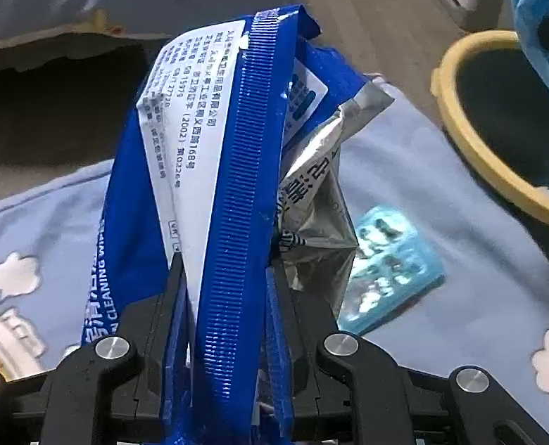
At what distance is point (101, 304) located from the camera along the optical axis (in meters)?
0.12

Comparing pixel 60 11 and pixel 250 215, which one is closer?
pixel 250 215

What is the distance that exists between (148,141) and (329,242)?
2.41 inches

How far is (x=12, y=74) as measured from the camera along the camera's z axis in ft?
2.54

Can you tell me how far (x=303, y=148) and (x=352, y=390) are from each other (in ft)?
0.23

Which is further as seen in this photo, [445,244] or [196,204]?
[445,244]

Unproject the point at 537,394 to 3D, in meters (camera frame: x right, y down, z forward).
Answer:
(0.172, 0.118, 0.229)

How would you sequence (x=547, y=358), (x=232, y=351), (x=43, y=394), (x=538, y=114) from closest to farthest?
(x=43, y=394), (x=232, y=351), (x=547, y=358), (x=538, y=114)

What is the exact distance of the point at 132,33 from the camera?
1.638 ft

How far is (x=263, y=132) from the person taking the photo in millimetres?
109

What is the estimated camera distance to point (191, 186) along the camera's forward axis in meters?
0.11

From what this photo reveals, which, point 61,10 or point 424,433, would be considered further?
point 61,10

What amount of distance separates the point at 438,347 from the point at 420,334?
0.051 feet

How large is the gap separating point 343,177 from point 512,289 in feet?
0.51

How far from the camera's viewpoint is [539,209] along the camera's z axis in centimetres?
27.9

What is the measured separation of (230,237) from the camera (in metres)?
0.10

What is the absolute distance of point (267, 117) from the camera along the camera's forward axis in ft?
0.36

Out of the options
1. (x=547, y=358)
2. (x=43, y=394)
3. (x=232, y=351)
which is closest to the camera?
(x=43, y=394)

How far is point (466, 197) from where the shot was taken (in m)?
0.31

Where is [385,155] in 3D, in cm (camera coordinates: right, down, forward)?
(8.8, -5.1, 33.3)

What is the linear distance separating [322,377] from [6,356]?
26.8cm

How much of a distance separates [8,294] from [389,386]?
298 millimetres

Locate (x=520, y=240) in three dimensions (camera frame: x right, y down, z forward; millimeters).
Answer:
(184, 20, 287)
